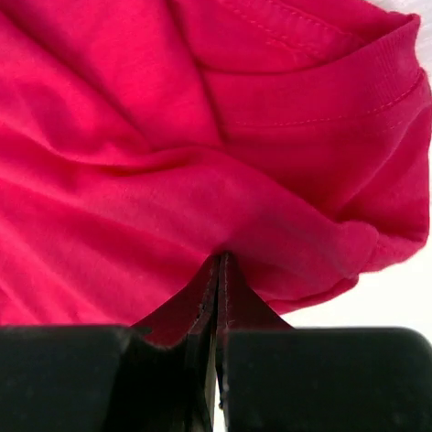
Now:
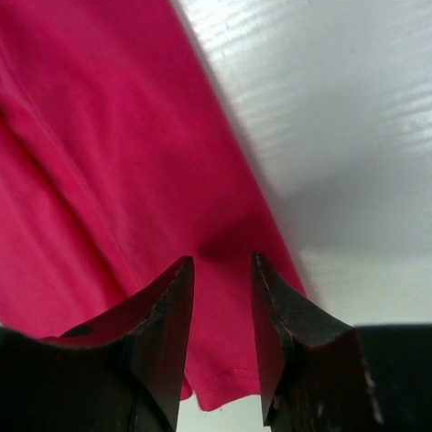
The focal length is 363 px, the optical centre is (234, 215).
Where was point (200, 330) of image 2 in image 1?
out of view
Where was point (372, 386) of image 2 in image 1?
on the gripper
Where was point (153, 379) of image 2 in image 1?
on the gripper
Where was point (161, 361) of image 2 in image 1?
on the gripper
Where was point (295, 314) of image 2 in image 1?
on the gripper
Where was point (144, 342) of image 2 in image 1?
on the gripper
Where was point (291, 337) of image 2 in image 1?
on the gripper
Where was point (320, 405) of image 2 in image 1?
on the gripper
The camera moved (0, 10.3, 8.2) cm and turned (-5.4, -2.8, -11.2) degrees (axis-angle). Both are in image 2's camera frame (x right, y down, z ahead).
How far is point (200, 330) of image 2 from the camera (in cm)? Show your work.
Match in image 1: out of view, so can't triangulate
Depth ≈ 18.2 cm
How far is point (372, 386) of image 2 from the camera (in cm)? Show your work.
Match in image 1: it moves with the camera, so can't triangulate
Depth ≈ 3.1 cm
